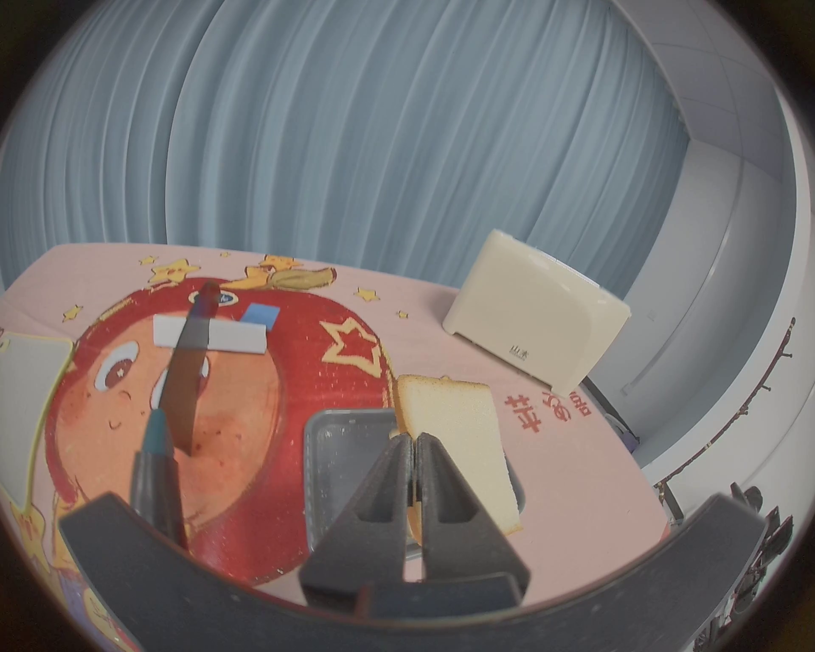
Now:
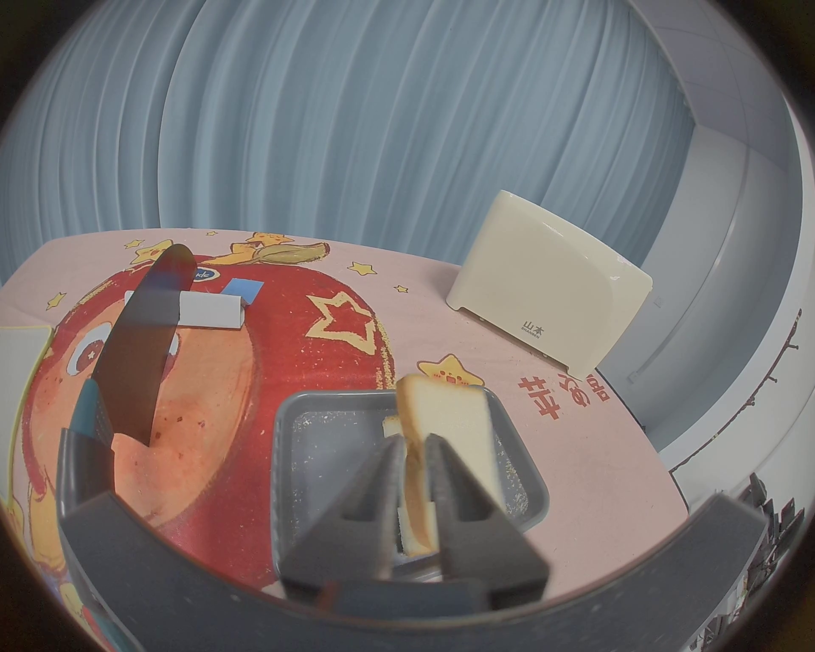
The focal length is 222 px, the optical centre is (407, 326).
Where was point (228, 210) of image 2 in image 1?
[234, 225]
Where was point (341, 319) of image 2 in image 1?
[350, 345]
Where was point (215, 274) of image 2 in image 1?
[234, 298]
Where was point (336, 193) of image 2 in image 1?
[340, 212]
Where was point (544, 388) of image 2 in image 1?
[528, 405]
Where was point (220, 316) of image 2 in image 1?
[246, 342]
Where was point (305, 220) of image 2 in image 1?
[309, 237]
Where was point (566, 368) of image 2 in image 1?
[549, 387]
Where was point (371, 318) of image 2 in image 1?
[376, 344]
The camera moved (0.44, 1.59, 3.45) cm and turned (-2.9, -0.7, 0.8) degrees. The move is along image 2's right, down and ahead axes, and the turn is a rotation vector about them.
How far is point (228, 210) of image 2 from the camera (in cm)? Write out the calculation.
In image 1: (234, 225)
Lens distortion: too large to triangulate
Depth by eye ~ 64.2 cm
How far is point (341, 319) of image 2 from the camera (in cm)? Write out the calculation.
In image 1: (350, 345)
Lens distortion: small
Without the rotation = (350, 345) rotated by (2.9, 0.7, -0.8) degrees = (353, 334)
Disparity in y = 334 - 319 = 15 px
Pixels from centre = 334 - 326 = 8 px
Depth = (focal length * move down - pixels from centre * move ahead) / disparity = (222 * 1.59 - 8 * 3.45) / 15 = (352.98 - 27.6) / 15 = 325.38 / 15 = 21.7 cm
